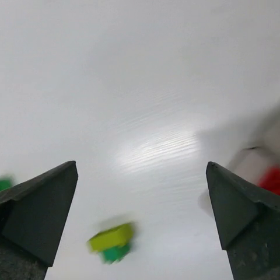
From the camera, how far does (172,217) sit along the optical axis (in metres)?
0.312

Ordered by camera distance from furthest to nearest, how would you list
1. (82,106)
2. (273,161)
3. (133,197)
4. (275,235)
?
(82,106) → (133,197) → (273,161) → (275,235)

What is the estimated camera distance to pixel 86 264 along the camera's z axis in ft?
1.279

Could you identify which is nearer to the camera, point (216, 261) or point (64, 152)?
point (216, 261)

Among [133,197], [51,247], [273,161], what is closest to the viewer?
[51,247]

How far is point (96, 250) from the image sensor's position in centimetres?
33.5

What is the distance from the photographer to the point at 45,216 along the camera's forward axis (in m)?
0.109

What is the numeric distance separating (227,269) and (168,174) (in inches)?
5.50

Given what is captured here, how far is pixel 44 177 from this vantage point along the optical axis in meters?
0.115

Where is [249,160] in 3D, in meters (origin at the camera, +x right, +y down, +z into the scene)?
(0.128, 0.024, 0.263)

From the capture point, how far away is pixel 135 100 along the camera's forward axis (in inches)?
12.78

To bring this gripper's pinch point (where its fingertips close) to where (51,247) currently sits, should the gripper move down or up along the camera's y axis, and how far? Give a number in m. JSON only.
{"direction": "down", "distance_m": 0.035}

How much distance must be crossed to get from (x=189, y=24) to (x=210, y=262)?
1.003 feet

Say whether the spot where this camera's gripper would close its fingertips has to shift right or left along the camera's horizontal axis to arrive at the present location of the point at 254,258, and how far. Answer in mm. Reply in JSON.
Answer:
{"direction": "right", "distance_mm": 41}

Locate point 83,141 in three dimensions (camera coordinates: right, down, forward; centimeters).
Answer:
(-9.0, 0.2, 37.1)

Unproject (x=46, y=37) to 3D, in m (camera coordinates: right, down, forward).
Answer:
(-0.158, -0.175, 0.392)

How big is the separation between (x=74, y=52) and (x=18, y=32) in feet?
0.467

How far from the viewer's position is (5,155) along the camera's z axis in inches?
18.23

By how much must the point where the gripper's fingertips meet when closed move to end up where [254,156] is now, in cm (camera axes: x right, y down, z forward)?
(13.2, 0.1, 11.0)

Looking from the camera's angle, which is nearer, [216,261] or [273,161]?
[273,161]

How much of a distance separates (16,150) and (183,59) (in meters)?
0.355

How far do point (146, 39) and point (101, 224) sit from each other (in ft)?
0.943

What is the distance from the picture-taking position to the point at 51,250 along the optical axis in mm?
116

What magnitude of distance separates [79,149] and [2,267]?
30.2 cm

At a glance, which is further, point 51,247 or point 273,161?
point 273,161

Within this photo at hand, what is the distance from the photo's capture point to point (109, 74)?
1.115 ft

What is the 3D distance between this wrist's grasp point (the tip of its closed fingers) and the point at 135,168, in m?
0.185
